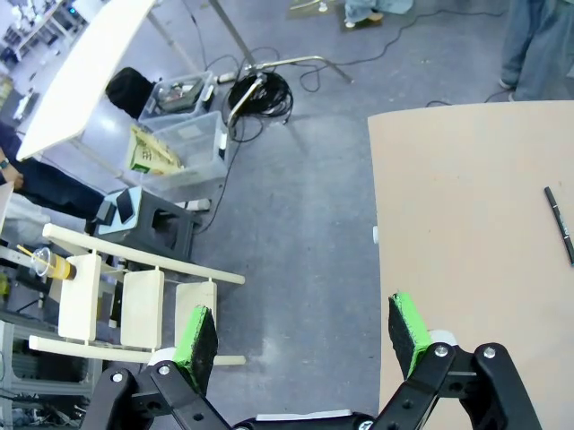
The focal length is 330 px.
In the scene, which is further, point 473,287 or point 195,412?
point 473,287

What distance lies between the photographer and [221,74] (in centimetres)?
220.6

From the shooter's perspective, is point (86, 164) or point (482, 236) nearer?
point (482, 236)

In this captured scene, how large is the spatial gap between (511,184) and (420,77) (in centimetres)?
143.4

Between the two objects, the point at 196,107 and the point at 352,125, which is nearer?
the point at 352,125

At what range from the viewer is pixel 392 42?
1.74 meters

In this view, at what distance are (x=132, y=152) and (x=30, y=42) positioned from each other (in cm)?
613.6

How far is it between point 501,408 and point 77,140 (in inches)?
58.62

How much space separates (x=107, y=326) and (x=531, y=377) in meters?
2.10

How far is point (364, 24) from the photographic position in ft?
6.17

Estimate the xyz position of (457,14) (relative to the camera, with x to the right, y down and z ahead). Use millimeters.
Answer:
(1143, -1370, 1650)

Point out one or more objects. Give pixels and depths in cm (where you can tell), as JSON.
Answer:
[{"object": "dark pen", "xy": [560, 225], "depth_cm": 36.4}, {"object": "pale wooden chair", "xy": [117, 296]}]

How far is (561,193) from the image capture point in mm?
379

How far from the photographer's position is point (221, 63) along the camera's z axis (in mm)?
2251

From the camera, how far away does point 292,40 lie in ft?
6.79

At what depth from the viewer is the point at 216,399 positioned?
1.32 metres

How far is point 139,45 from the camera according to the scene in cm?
297.9

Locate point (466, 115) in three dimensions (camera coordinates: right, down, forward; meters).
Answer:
(0.310, -0.180, 0.481)
